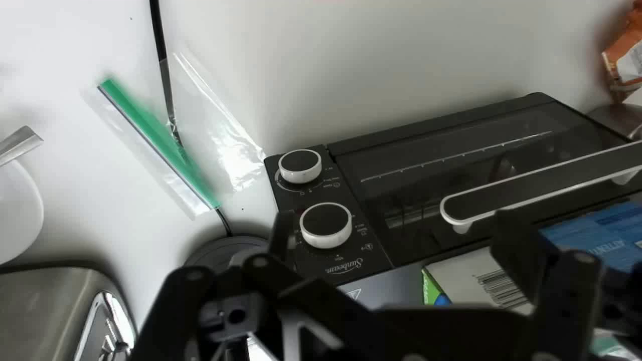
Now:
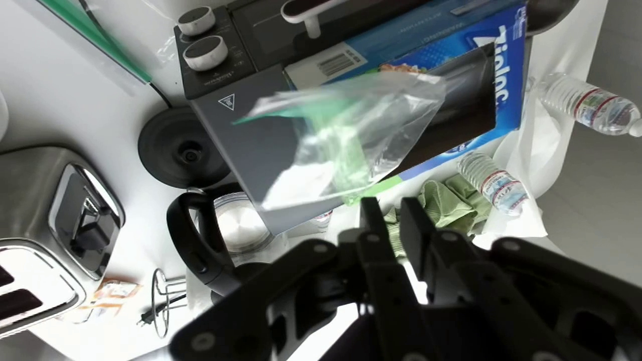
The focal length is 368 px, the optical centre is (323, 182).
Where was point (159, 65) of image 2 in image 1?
[230, 190]
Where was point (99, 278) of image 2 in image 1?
out of view
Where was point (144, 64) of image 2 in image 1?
[215, 187]
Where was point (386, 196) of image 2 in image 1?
hidden
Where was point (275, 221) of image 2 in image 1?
out of view
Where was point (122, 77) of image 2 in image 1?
[186, 199]
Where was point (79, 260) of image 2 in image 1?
out of view
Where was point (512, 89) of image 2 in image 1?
out of view
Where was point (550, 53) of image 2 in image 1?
hidden
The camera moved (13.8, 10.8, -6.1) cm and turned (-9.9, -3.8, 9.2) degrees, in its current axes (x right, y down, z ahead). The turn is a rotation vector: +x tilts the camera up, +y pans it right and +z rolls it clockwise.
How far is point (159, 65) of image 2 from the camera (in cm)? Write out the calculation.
Same point in image 1: (230, 190)
Lens distortion: small
Without the rotation = (230, 190) rotated by (9.9, 3.8, -9.2) degrees = (252, 139)
Shift in x = 252 - 159 = 93 px
Pixels from centre = 252 - 323 = -71 px
Depth = (focal length × move right - pixels from centre × move ahead) / shift = (368 × 13.8 - (-71) × (-6.1)) / 93 = (5078.4 - 433.1) / 93 = 4645.3 / 93 = 49.9 cm
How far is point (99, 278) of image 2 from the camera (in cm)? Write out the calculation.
Same point in image 1: out of view, so can't triangulate
Depth ≈ 48.7 cm
